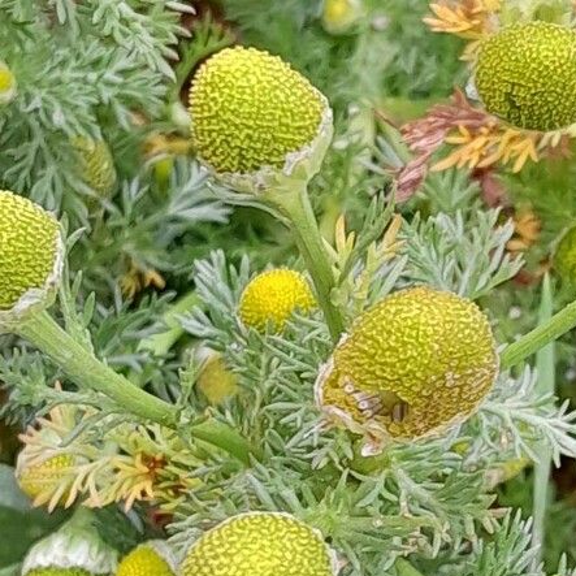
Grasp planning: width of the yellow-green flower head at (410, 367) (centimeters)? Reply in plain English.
The real-world width of the yellow-green flower head at (410, 367) is close to 1.1 centimeters.
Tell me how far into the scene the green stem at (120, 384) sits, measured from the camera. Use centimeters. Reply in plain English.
In camera coordinates, the green stem at (120, 384) has a depth of 11.9 centimeters.
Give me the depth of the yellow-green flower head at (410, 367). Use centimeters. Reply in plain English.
The distance from the camera to the yellow-green flower head at (410, 367) is 10.7 centimeters.
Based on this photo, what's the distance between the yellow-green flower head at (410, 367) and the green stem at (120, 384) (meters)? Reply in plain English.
The 3D distance between the yellow-green flower head at (410, 367) and the green stem at (120, 384) comes to 0.023 meters.
